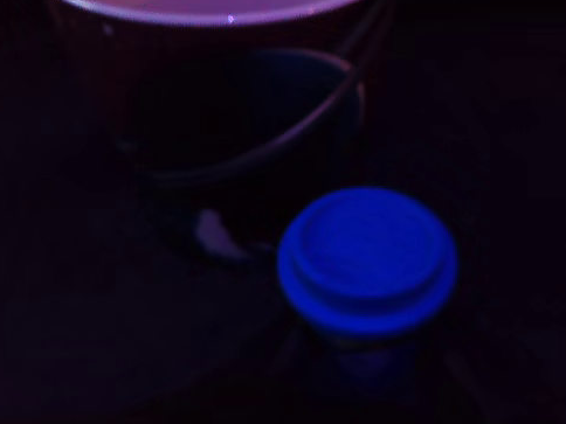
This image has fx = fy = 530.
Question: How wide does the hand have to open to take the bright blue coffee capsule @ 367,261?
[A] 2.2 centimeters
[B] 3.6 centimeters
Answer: [B]

